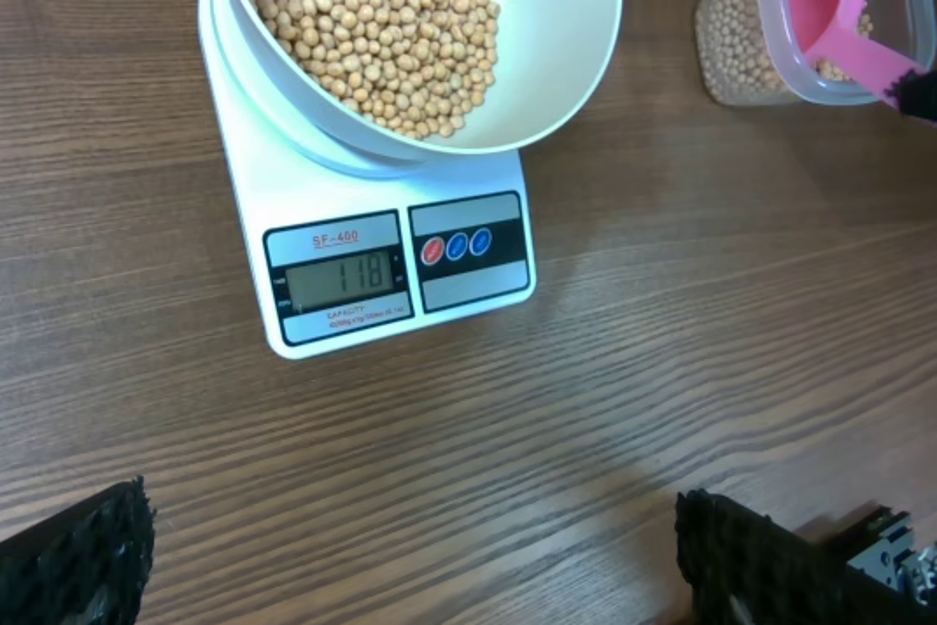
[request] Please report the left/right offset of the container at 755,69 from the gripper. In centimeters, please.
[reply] 20.6 cm to the right
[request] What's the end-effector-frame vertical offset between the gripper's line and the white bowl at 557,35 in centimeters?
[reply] 7.4 cm up
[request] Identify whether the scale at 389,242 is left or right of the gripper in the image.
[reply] left
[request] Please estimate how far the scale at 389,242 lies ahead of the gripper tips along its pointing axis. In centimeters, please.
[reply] 19.9 cm
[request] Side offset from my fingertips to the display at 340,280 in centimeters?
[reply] 4.3 cm to the left
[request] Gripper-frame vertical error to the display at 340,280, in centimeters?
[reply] 3.3 cm down
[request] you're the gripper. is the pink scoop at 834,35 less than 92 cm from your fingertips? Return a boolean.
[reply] true
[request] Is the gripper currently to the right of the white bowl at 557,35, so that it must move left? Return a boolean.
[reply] false
